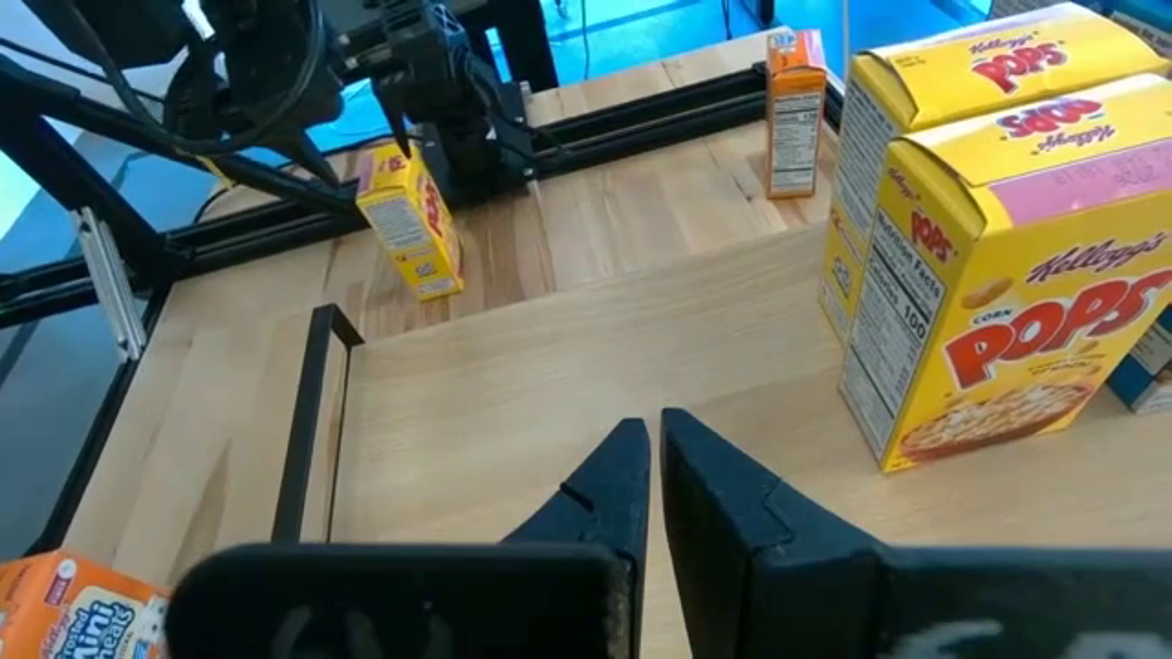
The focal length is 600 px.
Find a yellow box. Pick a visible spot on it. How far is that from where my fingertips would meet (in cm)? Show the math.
Where the fingertips would meet: at (653, 430), depth ≈ 10.9 cm
Yellow box: at (412, 218), depth ≈ 48.2 cm
Forward = object depth - fingertip depth = 48.2 - 10.9 = 37.3 cm
Right of the fingertips ≈ -15.9 cm
Down from the fingertips ≈ -10.8 cm
Straight-line distance = √(forward² + right² + down²) = √(37.3² + (-15.9)² + (-10.8)²) = 42.0 cm
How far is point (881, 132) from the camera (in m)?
0.18
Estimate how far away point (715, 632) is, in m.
0.07
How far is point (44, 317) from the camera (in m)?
0.65
